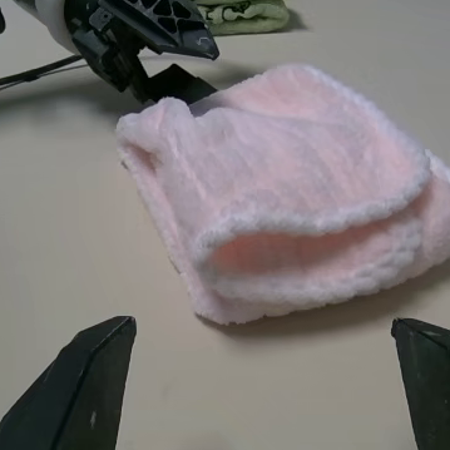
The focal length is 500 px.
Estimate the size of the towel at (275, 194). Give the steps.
True size ≈ 13.0 cm
Opposite edges: (157, 228), (428, 151)
Size in the image = √((428 - 157)² + (228 - 151)²) = 282 px
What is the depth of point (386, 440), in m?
0.165
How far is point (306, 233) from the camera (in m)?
0.183
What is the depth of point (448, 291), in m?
0.214
